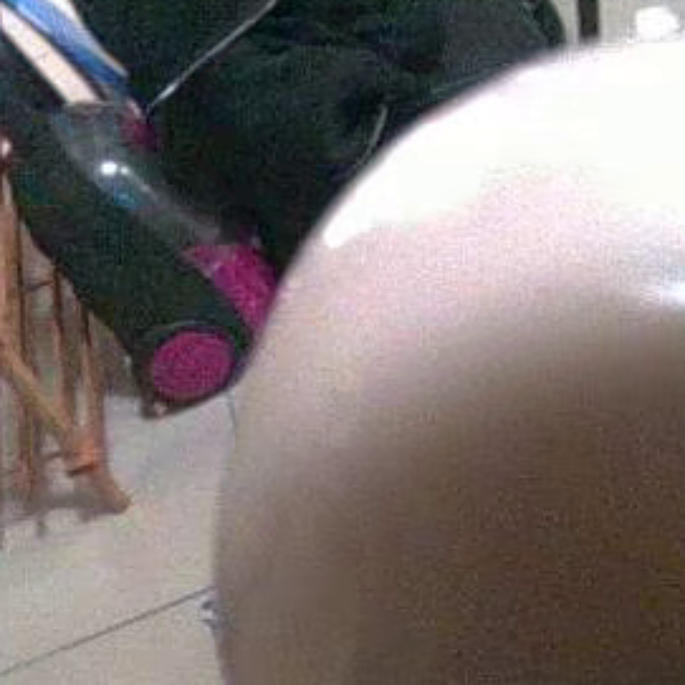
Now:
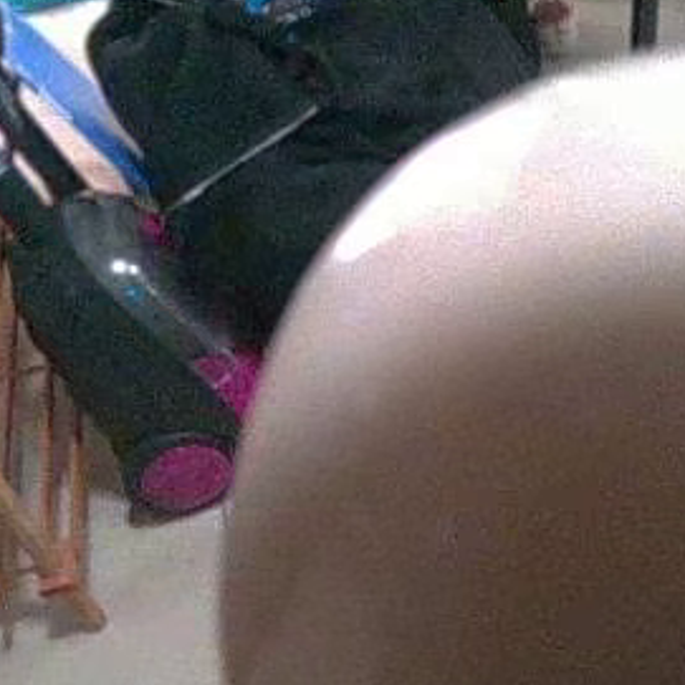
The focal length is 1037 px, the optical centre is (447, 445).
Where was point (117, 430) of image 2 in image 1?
[122, 325]
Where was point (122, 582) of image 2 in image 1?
[139, 467]
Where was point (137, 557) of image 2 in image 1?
[151, 444]
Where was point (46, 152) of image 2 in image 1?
[30, 69]
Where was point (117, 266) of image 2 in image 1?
[107, 168]
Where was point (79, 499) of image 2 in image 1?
[94, 391]
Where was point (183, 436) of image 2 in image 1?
[182, 324]
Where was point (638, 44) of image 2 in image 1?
out of view
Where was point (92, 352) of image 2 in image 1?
[91, 248]
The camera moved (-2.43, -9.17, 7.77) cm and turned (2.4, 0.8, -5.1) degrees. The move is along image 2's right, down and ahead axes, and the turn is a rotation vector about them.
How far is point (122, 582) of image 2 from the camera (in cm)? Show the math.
Same point in image 1: (139, 467)
Lens distortion: small
Corrected for the turn = (139, 467) rotated by (-2.4, -0.8, 5.1) degrees = (120, 482)
Parallax in y = 482 - 582 = -100 px
Pixels from centre = 482 - 445 = 37 px
Depth = (focal length * move down - pixels from centre * move ahead) / parallax = (1037 * (-9.17) - 37 * 7.77) / (-100) = (-9509.29 - 287.49) / (-100) = -9796.78 / (-100) = 98.0 cm
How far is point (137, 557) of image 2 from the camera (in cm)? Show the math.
Same point in image 1: (151, 444)
Lens distortion: small
Corrected for the turn = (151, 444) rotated by (-2.4, -0.8, 5.1) degrees = (135, 460)
Parallax in y = 460 - 557 = -97 px
Pixels from centre = 460 - 445 = 15 px
Depth = (focal length * move down - pixels from centre * move ahead) / parallax = (1037 * (-9.17) - 15 * 7.77) / (-97) = (-9509.29 - 116.55) / (-97) = -9625.84 / (-97) = 99.2 cm
